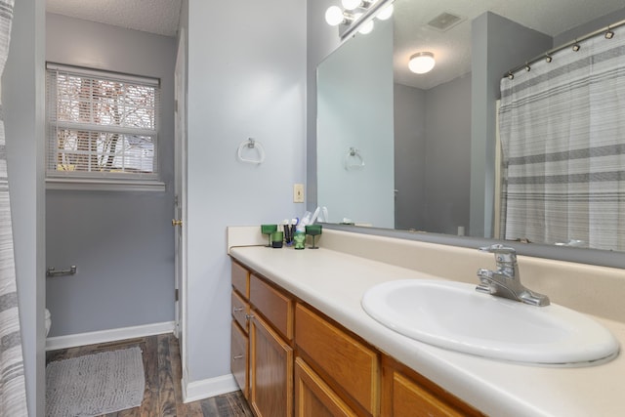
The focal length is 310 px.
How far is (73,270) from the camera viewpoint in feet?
7.42

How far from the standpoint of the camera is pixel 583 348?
1.52ft

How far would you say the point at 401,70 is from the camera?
1304 millimetres

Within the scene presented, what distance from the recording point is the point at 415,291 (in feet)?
2.78

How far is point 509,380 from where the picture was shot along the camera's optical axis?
397mm

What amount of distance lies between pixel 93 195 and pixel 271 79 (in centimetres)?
165

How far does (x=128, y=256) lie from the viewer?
7.98ft

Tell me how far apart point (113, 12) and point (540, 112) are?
275 cm

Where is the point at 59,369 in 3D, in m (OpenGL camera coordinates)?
(-1.60, -1.02, -1.93)

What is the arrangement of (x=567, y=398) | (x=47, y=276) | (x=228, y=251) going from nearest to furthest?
(x=567, y=398) → (x=228, y=251) → (x=47, y=276)

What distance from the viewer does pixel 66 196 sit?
2.26m

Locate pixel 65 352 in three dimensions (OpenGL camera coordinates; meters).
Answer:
(-1.76, -1.02, -2.18)

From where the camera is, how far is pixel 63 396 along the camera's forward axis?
1660mm

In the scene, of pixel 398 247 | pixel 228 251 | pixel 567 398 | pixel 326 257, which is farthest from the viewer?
pixel 228 251

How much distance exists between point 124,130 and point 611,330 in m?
2.94

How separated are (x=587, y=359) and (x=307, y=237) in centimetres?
139

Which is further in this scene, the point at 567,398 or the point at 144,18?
the point at 144,18

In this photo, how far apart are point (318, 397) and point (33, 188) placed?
1.15m

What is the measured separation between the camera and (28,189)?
3.41 feet

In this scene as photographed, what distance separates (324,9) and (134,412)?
2.41 meters

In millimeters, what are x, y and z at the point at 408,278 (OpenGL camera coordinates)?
(311, -227, -988)

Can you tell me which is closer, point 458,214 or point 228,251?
point 458,214

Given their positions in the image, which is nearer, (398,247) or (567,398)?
(567,398)
